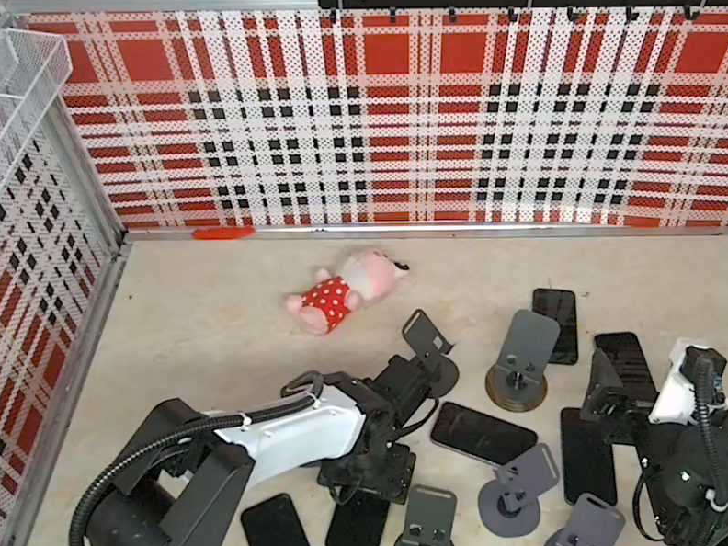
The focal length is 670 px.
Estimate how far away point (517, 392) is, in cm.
102.2
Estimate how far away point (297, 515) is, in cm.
89.4
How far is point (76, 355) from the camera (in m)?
1.124
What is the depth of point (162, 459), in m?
0.538
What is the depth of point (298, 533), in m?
0.884
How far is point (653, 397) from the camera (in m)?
0.699
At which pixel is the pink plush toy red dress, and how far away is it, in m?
(360, 277), 1.069 m
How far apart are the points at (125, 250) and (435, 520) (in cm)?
78.6
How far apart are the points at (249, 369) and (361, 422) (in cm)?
45.1
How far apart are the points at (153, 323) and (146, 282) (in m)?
0.094
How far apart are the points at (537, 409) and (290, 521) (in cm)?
38.7
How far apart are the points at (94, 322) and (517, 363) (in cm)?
72.5
